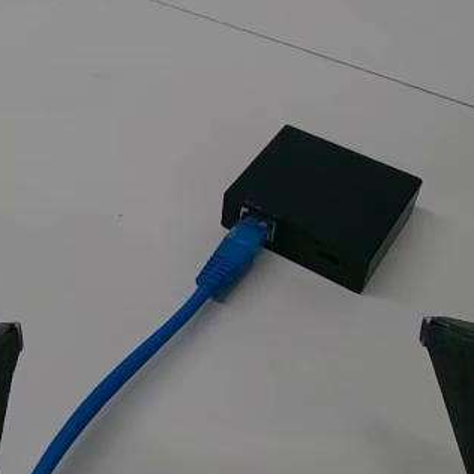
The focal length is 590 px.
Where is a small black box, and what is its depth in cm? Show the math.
Pixel: (339, 204)
Opposite edges: (249, 166), (393, 238)
Span in the image = √((393 − 249)² + (238 − 166)²) = 161 px
Actual span ≈ 5.2 cm
Distance from the camera = focal length × actual span ÷ span in the image = 590 × 5.2 ÷ 161 = 19.1 cm
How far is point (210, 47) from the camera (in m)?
0.284
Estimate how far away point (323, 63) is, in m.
0.272
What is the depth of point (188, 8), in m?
0.308
